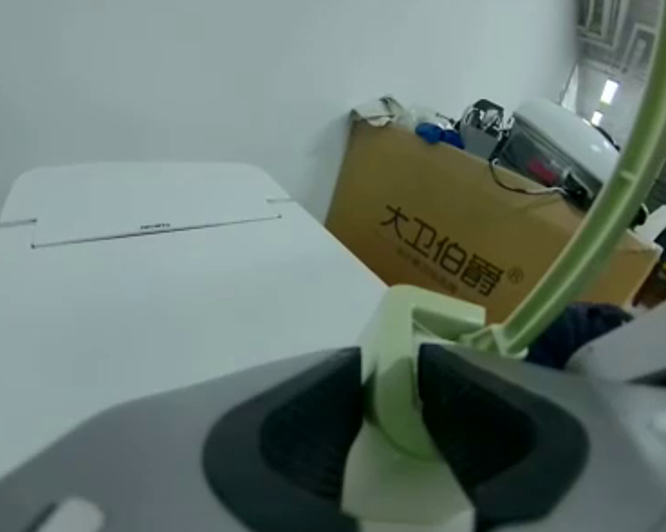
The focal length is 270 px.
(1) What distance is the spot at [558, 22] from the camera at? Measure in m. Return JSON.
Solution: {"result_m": 1.157}
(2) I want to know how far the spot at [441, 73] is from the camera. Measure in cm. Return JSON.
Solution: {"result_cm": 79.7}
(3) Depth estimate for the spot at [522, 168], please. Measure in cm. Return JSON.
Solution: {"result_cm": 54.0}
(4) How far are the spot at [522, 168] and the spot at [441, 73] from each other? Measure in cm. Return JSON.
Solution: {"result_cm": 55.6}
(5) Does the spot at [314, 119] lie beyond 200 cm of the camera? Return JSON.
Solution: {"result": false}
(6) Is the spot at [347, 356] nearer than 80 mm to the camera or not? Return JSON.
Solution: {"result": false}
